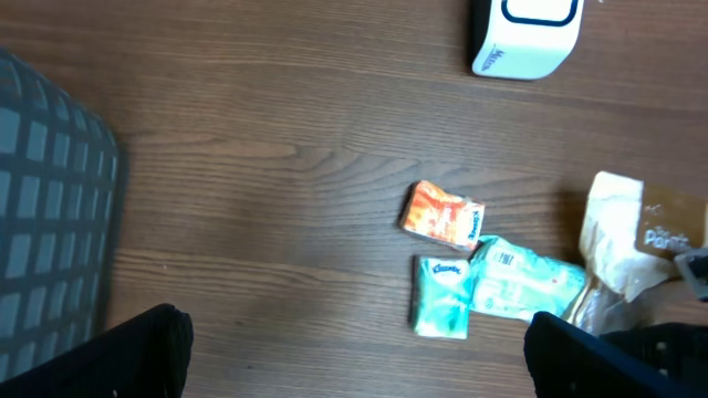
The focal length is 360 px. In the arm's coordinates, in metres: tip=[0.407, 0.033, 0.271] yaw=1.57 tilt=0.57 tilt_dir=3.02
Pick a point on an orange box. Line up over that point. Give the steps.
Orange box: at (444, 216)
Going straight down, the gripper lands at: (332, 262)
Offset right in the image ≈ 0.107 m
Offset up in the image ≈ 0.048 m
Image right, in the arm's axes = (cos(yaw), sin(yaw)) = (cos(1.57), sin(1.57)) = (0.001, 1.000)
Image up, in the arm's axes = (-sin(yaw), cos(yaw)) = (-1.000, 0.001)
Move = offset right · image right + offset up · image up = 0.107 · (0.001, 1.000) + 0.048 · (-1.000, 0.001) = (-0.048, 0.107) m
Target = tip + move = (0.407, 0.033) + (-0.048, 0.107) = (0.359, 0.140) m
Length of the move = √((-0.048)² + 0.107²) = 0.117 m
Lined up already (within 0.02 m)? 0.117 ≥ 0.02, so no
